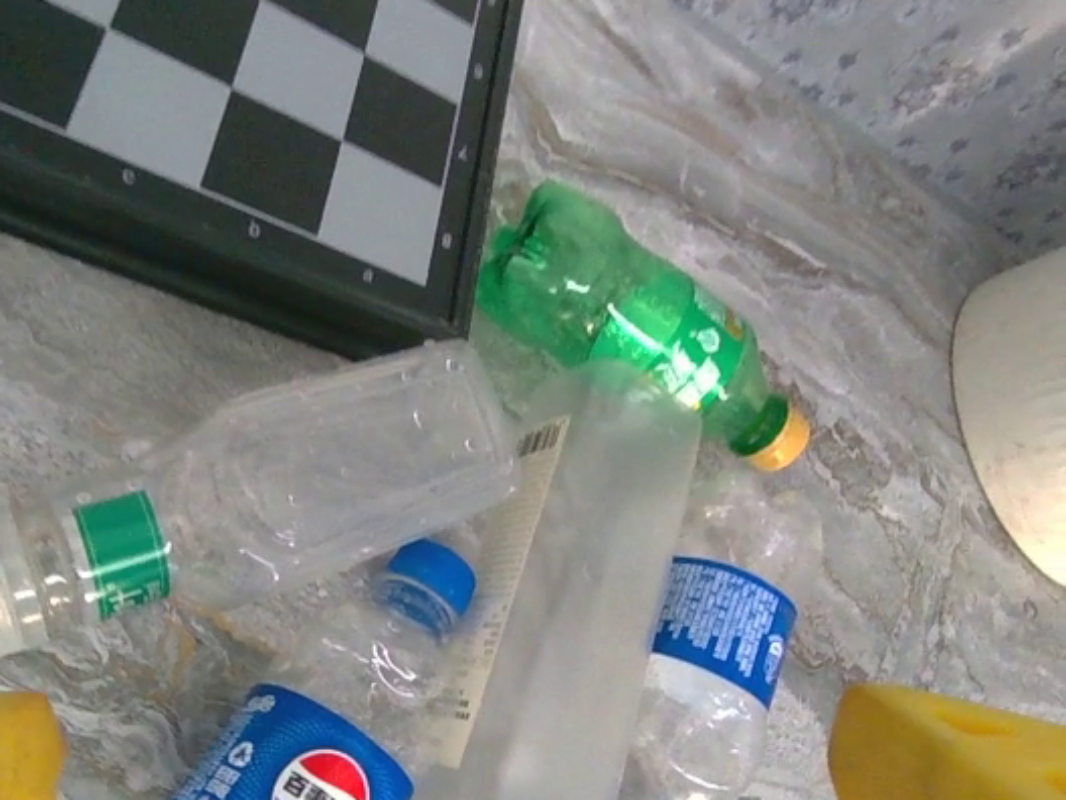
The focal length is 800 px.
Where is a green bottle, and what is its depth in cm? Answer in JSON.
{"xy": [570, 283], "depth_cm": 29.6}
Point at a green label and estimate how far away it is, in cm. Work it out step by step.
Position in the image: (126, 546)
Edge pixels: (113, 497), (140, 605)
Size in the image = √((140 - 113)² + (605 - 497)²) = 111 px
True size ≈ 3.0 cm
Depth = focal length × true size / size in the image = 800 × 3.0 / 111 = 21.6 cm
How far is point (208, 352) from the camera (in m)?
0.275
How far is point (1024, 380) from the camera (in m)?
0.449
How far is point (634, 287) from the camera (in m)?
0.299
